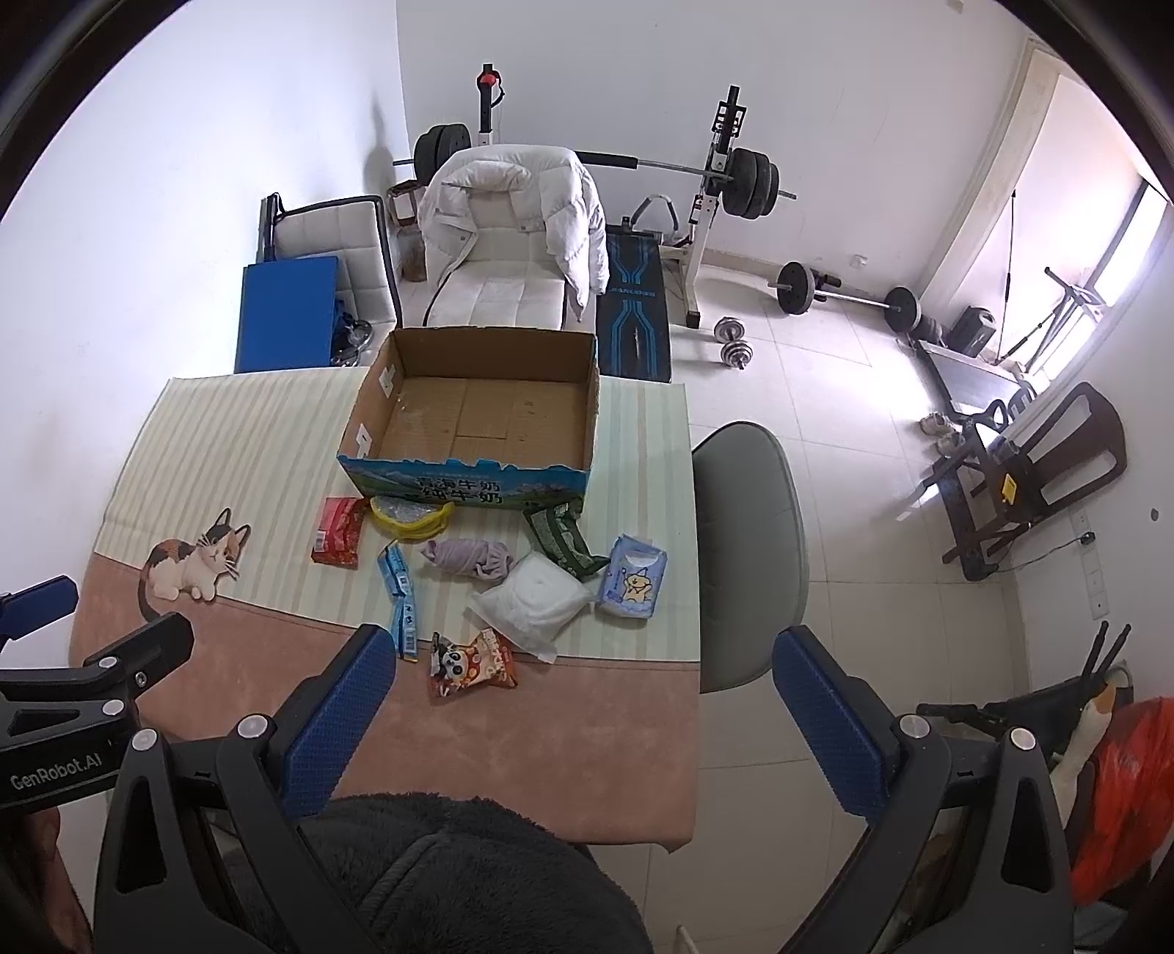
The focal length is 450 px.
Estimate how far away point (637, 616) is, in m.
0.536
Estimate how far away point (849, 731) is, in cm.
7.5
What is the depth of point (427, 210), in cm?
119.5
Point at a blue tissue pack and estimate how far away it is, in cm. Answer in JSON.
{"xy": [635, 578], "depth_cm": 55.7}
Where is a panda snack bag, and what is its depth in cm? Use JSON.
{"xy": [474, 663], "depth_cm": 49.6}
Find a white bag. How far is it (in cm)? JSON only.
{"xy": [534, 599], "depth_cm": 50.8}
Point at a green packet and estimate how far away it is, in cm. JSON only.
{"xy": [562, 541], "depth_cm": 55.2}
